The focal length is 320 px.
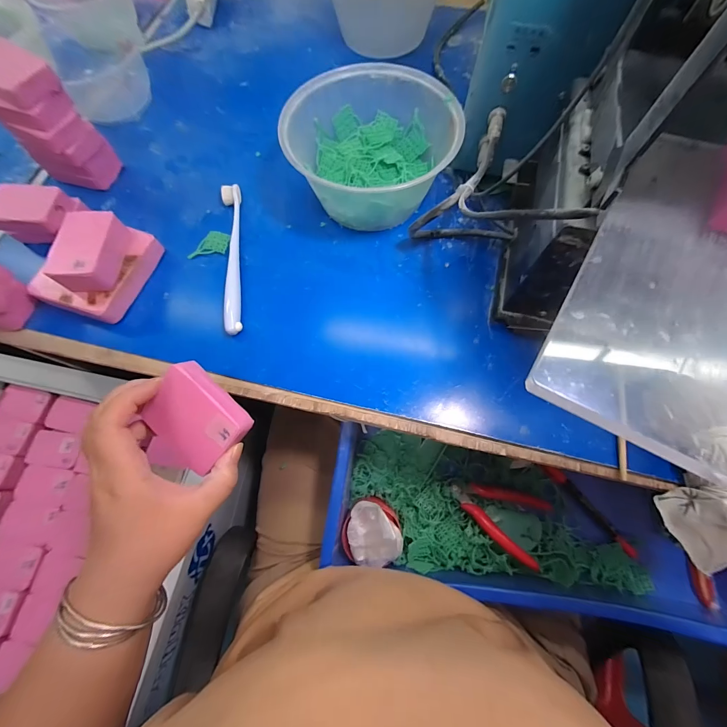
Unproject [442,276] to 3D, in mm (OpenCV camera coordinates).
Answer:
(80, -88, 328)

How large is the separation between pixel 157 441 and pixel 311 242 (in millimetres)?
240

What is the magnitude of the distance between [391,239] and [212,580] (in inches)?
17.89

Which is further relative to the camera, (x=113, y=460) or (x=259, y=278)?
(x=259, y=278)

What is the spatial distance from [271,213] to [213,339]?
0.160m

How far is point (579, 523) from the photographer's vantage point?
1.219ft

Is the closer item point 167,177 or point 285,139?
point 285,139

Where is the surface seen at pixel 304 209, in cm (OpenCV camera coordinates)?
(-6.6, -17.3, 36.3)

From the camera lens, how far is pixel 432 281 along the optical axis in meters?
0.328

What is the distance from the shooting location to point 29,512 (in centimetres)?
42.0

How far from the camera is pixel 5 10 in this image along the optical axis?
41.2cm

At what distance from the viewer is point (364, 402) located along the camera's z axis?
0.286 m

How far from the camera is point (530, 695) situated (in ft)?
0.601

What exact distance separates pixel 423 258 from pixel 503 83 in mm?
153

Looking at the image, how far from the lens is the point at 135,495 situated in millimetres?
197

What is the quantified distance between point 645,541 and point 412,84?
0.537m

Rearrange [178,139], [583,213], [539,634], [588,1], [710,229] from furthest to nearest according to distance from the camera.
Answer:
[178,139] > [539,634] > [588,1] > [583,213] > [710,229]

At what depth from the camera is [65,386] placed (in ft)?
1.583

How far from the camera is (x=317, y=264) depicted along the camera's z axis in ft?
1.123

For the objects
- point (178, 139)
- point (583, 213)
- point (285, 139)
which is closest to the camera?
point (583, 213)

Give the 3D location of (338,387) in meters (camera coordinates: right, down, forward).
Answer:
(-0.023, 0.022, 0.294)

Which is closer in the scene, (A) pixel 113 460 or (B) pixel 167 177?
(A) pixel 113 460

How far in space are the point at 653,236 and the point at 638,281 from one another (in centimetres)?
2.8
